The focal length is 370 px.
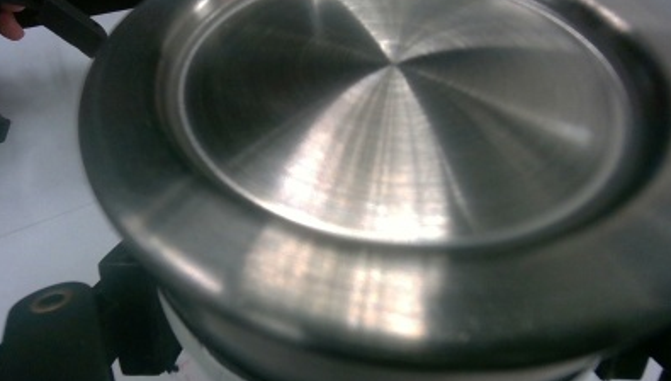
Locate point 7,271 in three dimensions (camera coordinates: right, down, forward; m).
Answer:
(-0.169, 0.041, 0.186)

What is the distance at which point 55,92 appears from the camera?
277mm

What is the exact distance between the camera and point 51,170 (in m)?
0.23

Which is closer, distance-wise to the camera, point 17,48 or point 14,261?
point 14,261

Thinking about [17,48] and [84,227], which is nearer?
[84,227]

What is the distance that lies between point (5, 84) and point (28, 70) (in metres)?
0.02

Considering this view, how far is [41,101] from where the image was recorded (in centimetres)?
27.1

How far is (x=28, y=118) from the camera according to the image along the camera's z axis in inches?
10.23

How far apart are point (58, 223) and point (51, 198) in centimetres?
2.2

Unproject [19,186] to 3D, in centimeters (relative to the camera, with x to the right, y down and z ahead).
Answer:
(-19.5, -0.3, 22.2)

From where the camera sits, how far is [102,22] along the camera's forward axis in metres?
0.35

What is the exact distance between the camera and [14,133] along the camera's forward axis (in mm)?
250

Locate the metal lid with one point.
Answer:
(394, 143)

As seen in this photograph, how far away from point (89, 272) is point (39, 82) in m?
0.19

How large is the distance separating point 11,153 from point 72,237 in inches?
3.66

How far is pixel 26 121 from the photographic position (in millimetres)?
257

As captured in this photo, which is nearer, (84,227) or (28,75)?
(84,227)

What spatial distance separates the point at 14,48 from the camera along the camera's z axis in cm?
31.1
